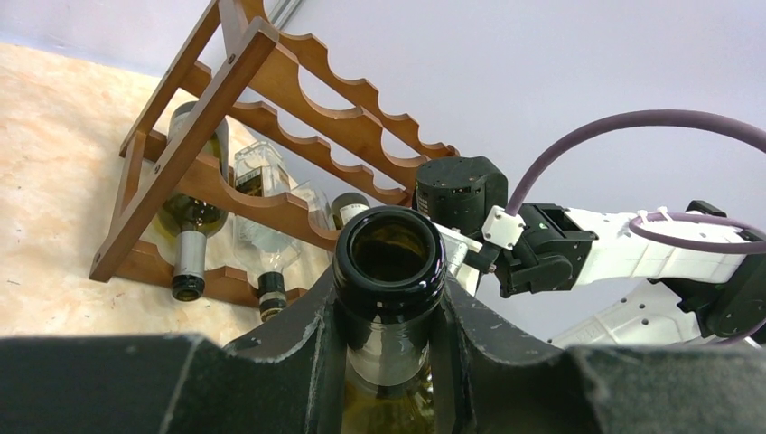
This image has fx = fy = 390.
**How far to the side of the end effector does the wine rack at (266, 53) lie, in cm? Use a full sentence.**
The lateral offset of the wine rack at (266, 53) from the gripper fingertips is 8.7 cm left.

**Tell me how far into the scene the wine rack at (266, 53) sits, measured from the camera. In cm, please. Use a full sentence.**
Looking through the camera, the wine rack at (266, 53) is about 27.6 cm away.

